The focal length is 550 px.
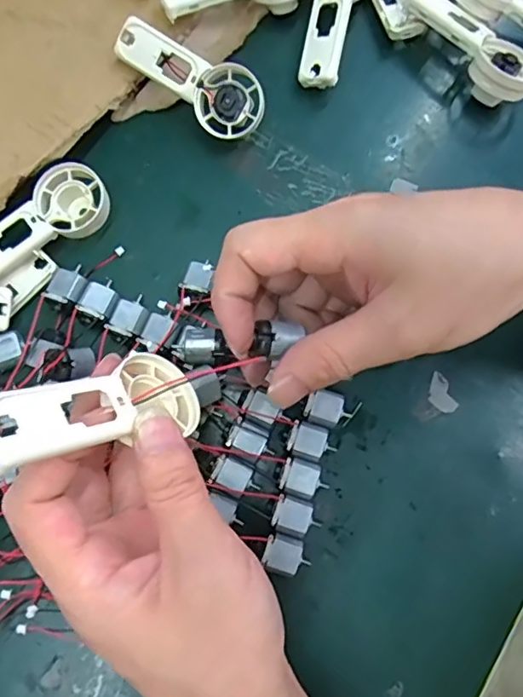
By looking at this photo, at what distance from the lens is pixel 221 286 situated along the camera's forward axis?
214mm

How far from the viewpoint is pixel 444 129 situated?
0.35 metres

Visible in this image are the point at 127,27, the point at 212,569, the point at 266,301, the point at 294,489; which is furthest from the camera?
the point at 127,27

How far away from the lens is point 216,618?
17.9 cm

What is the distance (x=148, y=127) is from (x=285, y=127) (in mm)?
86

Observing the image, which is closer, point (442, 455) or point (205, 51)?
point (442, 455)

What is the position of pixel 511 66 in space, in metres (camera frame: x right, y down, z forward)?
(0.146, -0.165, 0.323)

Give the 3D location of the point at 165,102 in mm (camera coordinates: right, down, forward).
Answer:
(-60, -153, 345)

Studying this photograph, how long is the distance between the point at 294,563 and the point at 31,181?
25.3 centimetres

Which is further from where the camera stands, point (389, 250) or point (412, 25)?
point (412, 25)

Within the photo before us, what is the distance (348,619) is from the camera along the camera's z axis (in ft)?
0.97

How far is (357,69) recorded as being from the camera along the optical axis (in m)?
0.35

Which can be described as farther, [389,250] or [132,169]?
[132,169]

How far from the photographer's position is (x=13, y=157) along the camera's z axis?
12.32 inches

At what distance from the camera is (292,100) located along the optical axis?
0.35 metres

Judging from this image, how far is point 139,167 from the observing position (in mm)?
337

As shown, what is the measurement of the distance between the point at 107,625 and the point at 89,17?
0.34 meters

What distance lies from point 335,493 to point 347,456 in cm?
2.1

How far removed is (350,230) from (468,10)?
228mm

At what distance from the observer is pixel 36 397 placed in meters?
0.18

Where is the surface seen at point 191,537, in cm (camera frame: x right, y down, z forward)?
(-2.4, 6.4, 18.8)

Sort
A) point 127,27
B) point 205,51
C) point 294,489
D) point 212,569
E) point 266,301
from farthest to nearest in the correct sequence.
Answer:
point 205,51 → point 127,27 → point 294,489 → point 266,301 → point 212,569
